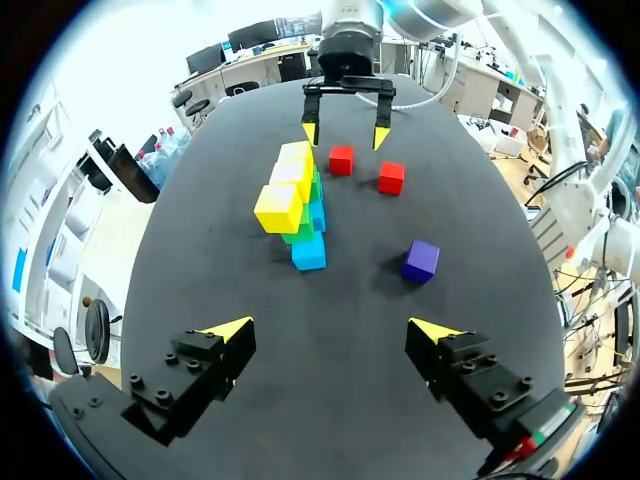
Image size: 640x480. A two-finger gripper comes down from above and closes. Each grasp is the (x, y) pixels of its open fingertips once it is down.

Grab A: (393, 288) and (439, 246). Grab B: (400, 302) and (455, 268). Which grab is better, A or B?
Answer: A

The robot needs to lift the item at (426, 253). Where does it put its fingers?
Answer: [[395, 257], [438, 273]]

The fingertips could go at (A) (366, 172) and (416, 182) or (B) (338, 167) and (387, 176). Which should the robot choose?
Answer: A

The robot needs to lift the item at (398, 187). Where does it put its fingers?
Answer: [[372, 179], [409, 187]]

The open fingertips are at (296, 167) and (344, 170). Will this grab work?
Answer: No

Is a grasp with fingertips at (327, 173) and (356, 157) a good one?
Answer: Yes

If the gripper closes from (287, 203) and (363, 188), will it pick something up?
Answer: No

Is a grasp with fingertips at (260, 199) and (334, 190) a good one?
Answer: Yes

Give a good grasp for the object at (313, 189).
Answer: [[245, 224], [334, 222]]

